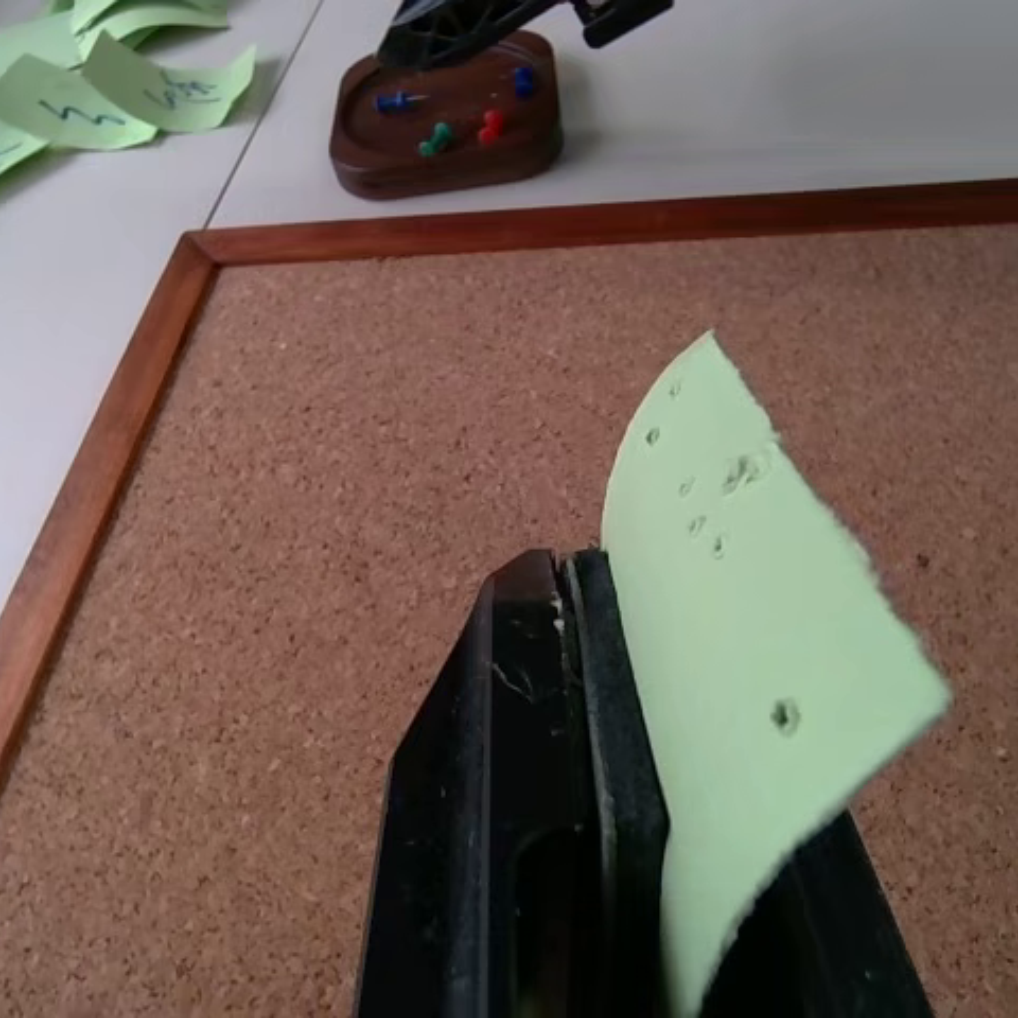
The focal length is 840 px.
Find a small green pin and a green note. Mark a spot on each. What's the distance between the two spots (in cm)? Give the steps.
Small green pin: at (440, 138), depth ~ 30.1 cm
Green note: at (39, 96), depth ~ 37.2 cm
Gap across the image ~ 19.3 cm
Depth gap = 37.2 - 30.1 = 7.1 cm
Total distance = sqrt(gap across the image**2 + depth gap**2) = sqrt(19.3**2 + 7.1**2) = 20.6 cm
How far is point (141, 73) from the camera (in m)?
0.376
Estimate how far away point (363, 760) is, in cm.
17.9
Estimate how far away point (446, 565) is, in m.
0.204
